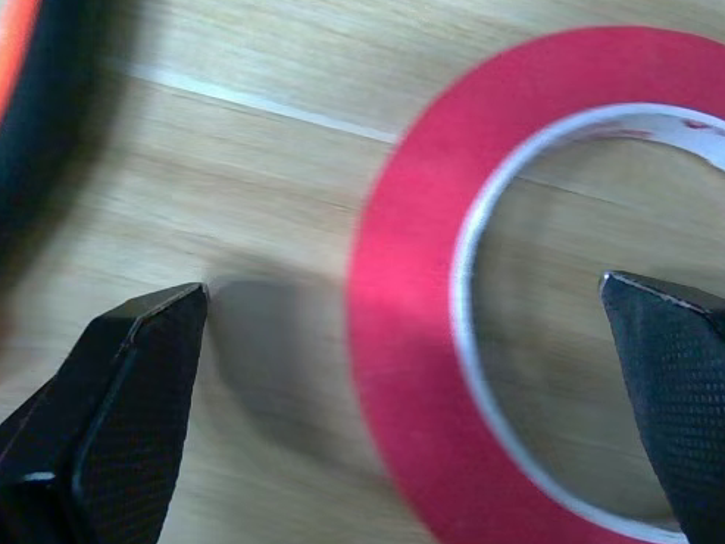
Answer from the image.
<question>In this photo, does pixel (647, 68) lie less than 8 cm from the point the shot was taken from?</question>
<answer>No.</answer>
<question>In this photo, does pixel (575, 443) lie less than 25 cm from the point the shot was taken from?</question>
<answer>Yes.</answer>
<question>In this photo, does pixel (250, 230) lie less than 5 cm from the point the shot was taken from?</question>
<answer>No.</answer>
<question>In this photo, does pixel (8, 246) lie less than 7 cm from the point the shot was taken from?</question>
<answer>No.</answer>
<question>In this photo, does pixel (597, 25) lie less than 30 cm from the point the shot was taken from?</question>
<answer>Yes.</answer>
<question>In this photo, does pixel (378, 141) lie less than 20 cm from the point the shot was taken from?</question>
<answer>Yes.</answer>
